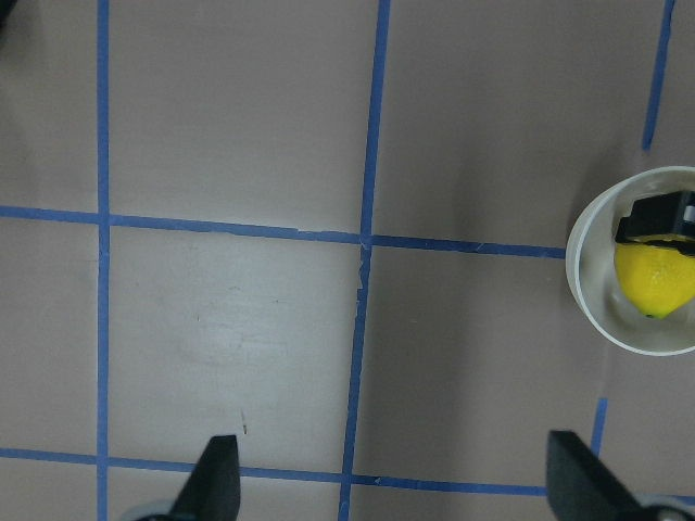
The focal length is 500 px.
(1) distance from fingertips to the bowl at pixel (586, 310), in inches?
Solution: about 11.4 in
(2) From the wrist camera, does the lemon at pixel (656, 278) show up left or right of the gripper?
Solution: right
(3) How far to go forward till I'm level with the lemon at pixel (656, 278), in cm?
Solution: about 24.5 cm
